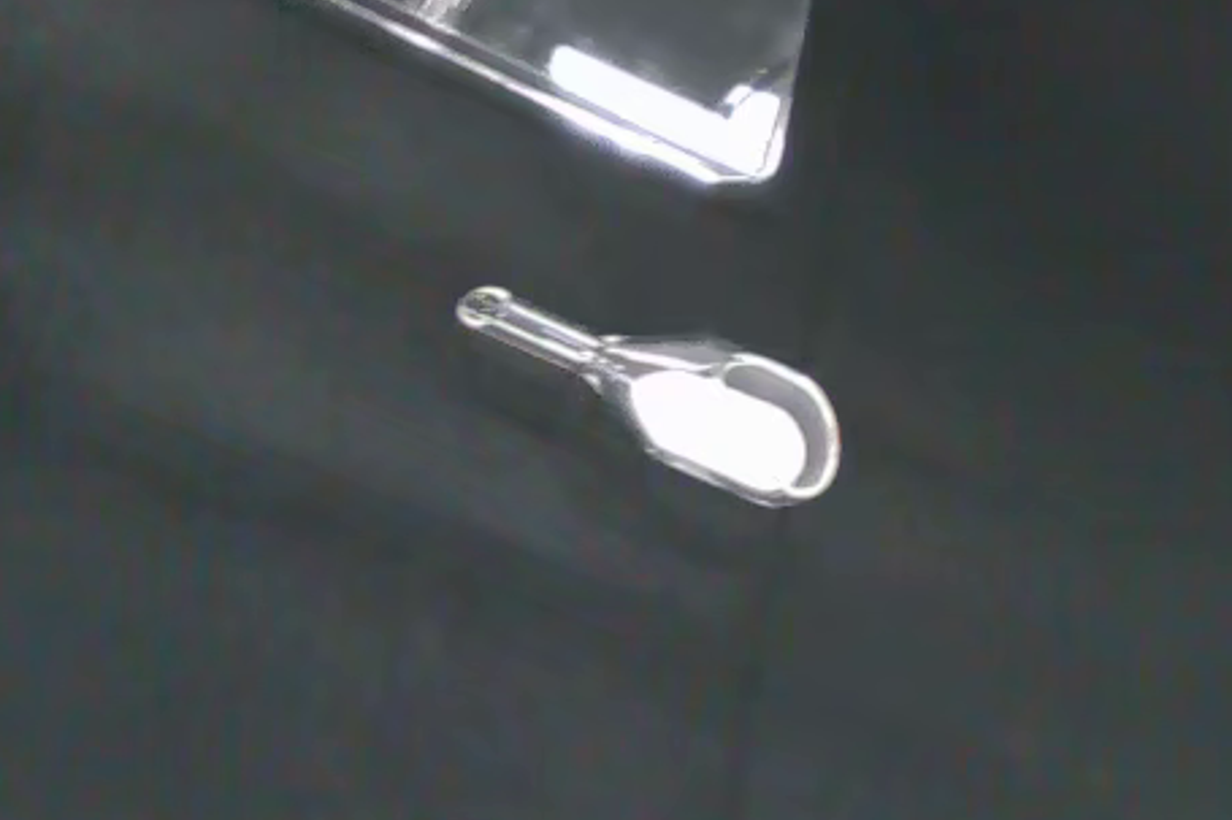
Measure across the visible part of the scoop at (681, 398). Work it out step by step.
Real size ≈ 10.9 cm
Edges: (458, 305), (838, 463)
Apparent size = √((838 − 458)² + (463 − 305)²) = 412 px
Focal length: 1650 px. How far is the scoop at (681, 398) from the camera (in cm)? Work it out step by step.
Distance from the camera = focal length × real size / apparent size = 1650 × 10.9 / 412 = 43.7 cm
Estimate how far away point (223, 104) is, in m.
0.414
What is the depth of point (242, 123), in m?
0.415
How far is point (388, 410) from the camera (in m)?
0.405
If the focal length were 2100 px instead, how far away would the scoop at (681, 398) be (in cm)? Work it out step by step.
Distance from the camera = focal length × real size / apparent size = 2100 × 10.9 / 412 = 55.6 cm
